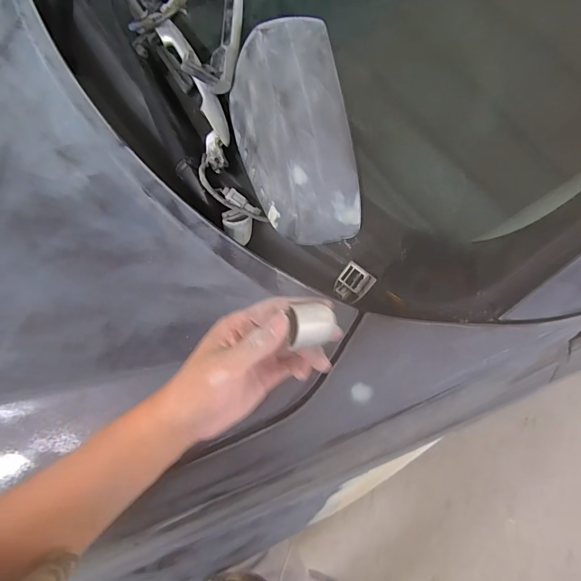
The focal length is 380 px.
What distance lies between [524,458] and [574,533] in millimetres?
273

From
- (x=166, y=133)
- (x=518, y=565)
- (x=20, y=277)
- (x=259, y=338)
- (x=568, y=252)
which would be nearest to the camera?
(x=259, y=338)

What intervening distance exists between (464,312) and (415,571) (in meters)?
1.210

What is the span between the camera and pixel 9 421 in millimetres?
365

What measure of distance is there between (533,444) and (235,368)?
1.449m

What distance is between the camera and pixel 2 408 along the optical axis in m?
0.370

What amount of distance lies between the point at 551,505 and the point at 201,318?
4.867 feet

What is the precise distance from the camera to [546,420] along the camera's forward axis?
53.36 inches

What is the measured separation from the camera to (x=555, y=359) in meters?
0.487

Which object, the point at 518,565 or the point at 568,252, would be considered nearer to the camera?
the point at 568,252

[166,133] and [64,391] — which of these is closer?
[64,391]

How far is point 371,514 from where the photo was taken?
126.5 cm

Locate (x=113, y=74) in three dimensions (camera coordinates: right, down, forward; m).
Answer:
(-0.255, -0.310, 0.549)

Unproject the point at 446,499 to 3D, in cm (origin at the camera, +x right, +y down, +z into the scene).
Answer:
(52.0, 69.5, 127.2)

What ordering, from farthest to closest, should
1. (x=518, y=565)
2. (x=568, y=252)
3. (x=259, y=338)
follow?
(x=518, y=565) > (x=568, y=252) > (x=259, y=338)

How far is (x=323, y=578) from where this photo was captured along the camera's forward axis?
3.971ft

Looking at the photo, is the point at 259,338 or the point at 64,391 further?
the point at 64,391

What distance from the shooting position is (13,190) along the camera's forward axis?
1.507ft

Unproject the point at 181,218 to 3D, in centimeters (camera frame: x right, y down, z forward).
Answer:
(-12.0, -7.9, 42.0)

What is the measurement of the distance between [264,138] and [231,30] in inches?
6.41

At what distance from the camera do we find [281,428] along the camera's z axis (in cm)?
36.8

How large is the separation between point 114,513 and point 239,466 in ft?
0.364

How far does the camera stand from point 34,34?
1.708 feet
